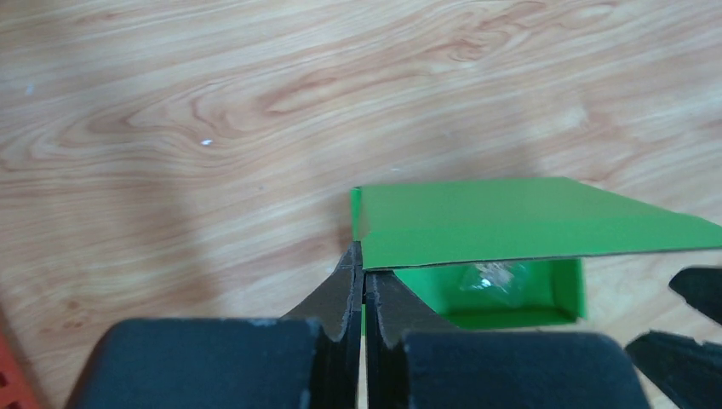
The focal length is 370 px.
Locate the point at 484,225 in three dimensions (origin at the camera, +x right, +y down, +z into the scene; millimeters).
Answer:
(40, 6, 125)

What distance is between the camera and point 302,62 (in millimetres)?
234

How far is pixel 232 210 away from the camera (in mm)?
220

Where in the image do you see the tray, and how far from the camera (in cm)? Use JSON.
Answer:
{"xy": [511, 298], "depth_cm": 22.8}

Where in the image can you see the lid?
(511,217)

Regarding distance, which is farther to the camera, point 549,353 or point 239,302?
point 239,302

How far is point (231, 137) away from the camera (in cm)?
22.5

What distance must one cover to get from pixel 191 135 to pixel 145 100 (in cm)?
3.5

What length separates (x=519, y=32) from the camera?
25.3 cm

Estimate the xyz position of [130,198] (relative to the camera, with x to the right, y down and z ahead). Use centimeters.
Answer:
(-13.9, -0.5, 21.5)

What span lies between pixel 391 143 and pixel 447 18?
9.7 cm

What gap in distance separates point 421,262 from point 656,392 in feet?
0.78

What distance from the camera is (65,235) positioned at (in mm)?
209

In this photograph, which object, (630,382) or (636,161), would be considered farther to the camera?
(636,161)

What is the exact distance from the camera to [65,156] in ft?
0.70

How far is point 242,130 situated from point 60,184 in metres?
0.11

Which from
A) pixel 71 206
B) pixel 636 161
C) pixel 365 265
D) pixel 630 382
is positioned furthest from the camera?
pixel 636 161

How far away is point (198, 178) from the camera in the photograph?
0.22m

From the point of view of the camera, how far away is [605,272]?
0.794 ft
